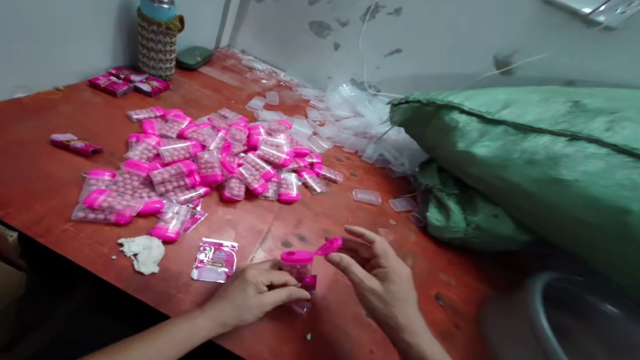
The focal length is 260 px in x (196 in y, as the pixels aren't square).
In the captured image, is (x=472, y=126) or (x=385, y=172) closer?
(x=472, y=126)

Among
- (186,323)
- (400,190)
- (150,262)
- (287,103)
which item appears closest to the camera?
(186,323)

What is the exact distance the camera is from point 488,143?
22.04 inches

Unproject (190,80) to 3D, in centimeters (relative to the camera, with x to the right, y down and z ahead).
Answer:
(-33.2, -34.4, 61.1)

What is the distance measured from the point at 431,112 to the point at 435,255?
379 mm

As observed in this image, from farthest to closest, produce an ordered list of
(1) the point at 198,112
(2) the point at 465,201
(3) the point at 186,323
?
(2) the point at 465,201 > (1) the point at 198,112 > (3) the point at 186,323

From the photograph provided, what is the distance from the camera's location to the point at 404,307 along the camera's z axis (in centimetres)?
26.7

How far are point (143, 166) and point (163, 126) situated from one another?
14.1cm

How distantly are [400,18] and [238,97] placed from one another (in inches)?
19.22

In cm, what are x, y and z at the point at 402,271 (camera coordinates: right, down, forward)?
(7.7, 12.1, 28.4)

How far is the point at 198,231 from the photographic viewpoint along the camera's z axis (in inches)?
13.74

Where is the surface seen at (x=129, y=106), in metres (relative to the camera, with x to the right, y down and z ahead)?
(-0.387, -0.203, 0.454)

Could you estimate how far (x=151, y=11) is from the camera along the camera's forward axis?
1.385 ft

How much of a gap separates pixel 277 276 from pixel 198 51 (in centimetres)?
79.2

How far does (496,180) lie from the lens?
54.0 centimetres

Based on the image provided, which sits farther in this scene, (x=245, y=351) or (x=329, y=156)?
(x=329, y=156)

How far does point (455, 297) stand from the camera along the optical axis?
1.654 ft

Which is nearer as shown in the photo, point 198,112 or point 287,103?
point 198,112

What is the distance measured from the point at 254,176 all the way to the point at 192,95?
1.134 ft

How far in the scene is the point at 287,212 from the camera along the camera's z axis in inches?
18.00

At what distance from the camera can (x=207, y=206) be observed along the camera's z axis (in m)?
0.390

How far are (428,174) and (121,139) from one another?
2.122 feet

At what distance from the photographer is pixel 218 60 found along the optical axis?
75.9cm
